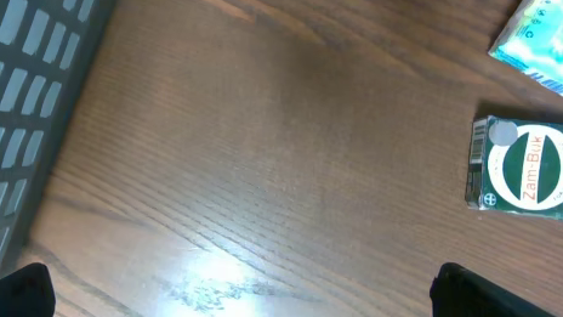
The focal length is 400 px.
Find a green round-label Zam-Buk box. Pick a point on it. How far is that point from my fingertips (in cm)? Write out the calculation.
Where the fingertips would meet: at (233, 287), depth ~ 9.5 cm
Green round-label Zam-Buk box: at (528, 153), depth ~ 25.7 cm
Ahead = object depth - fingertip depth = 25.7 - 9.5 = 16.2 cm
Right of the fingertips ~ 19.2 cm
Down from the fingertips ~ -3.0 cm
Total distance = sqrt(ahead**2 + right**2 + down**2) = sqrt(16.2**2 + 19.2**2 + (-3.0)**2) = 25.3 cm
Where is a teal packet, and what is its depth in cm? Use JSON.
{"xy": [559, 41], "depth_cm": 25.5}
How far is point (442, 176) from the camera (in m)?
0.286
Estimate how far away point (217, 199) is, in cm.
30.6
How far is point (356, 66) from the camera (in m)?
0.298
